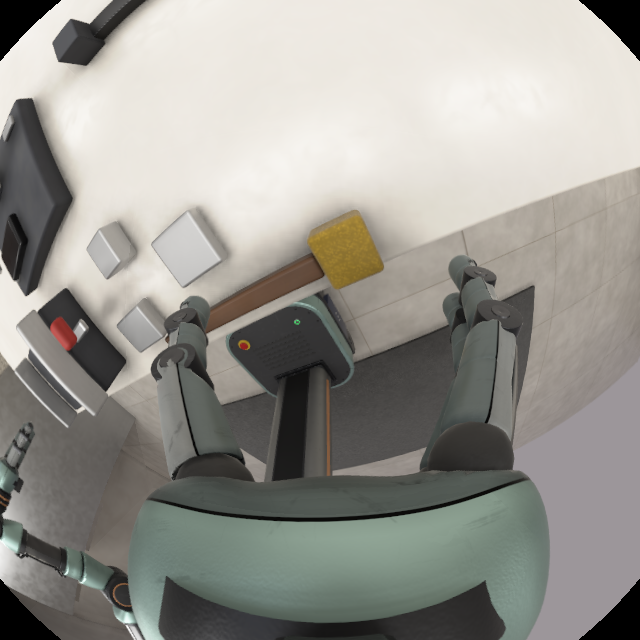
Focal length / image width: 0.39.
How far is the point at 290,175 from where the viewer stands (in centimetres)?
15.1

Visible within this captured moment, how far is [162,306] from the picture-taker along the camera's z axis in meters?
0.214

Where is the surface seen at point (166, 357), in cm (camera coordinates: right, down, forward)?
(-5.7, 1.4, 8.0)

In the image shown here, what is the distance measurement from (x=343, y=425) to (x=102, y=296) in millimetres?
1664

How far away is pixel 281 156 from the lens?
14.3cm

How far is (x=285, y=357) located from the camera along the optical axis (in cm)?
94.2

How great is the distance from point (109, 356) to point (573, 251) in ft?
6.187

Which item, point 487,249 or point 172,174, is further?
point 487,249

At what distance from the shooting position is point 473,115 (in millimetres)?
114

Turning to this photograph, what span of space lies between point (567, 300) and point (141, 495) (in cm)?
538.7

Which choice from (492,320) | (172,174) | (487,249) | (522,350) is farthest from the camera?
(522,350)

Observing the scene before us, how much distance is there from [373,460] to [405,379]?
1.163 meters

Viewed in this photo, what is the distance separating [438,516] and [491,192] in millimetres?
217

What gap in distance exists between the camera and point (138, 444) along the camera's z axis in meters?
2.271

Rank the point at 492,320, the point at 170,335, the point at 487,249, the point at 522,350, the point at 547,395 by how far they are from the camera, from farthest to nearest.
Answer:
the point at 547,395
the point at 522,350
the point at 487,249
the point at 170,335
the point at 492,320

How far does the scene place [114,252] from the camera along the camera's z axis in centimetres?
15.3

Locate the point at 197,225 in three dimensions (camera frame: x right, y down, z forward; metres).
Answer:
(-0.090, -0.069, 0.158)

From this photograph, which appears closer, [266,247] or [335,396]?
[266,247]

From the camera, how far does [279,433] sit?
76.1 centimetres

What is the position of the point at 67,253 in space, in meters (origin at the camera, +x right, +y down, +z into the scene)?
(-0.292, -0.077, 0.172)

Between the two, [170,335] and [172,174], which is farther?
[172,174]

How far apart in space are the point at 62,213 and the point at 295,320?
73.4cm

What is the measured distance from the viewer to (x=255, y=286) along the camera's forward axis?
18.0cm
